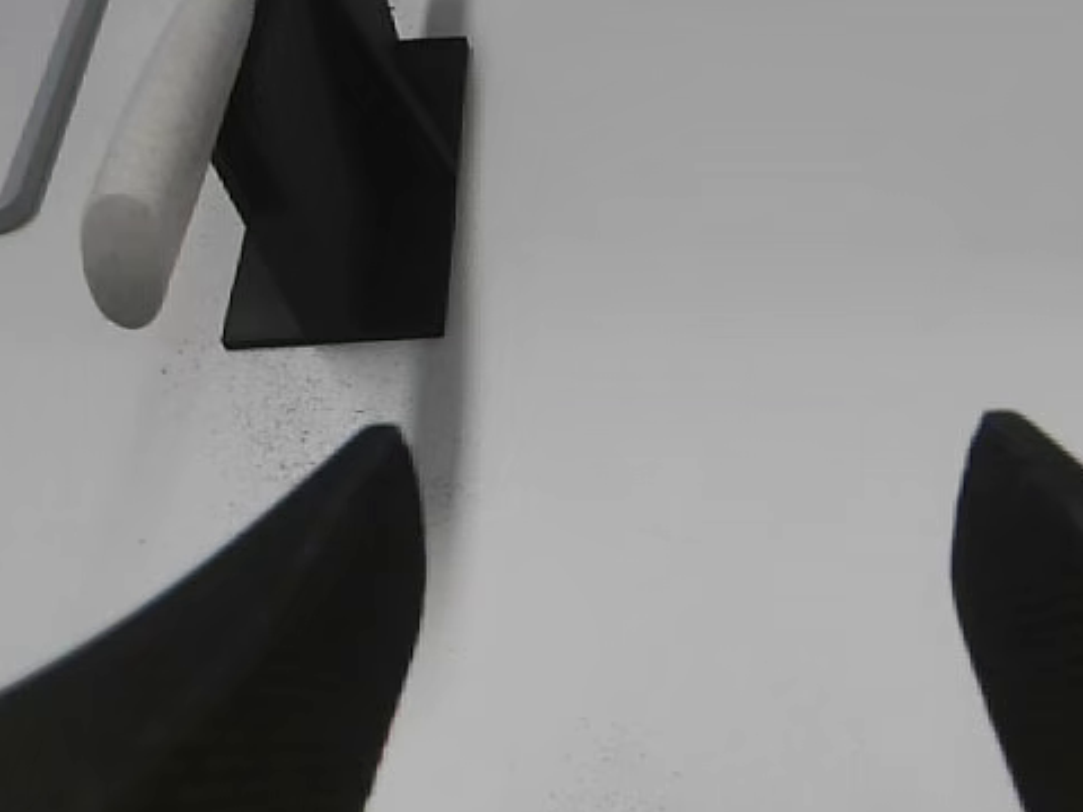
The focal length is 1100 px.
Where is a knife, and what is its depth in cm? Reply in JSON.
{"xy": [174, 127], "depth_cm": 26.2}
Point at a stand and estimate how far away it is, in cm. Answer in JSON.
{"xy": [341, 163], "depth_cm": 38.0}
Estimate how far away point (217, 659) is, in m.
0.077
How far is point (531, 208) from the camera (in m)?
0.430
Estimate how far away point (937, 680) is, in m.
0.325
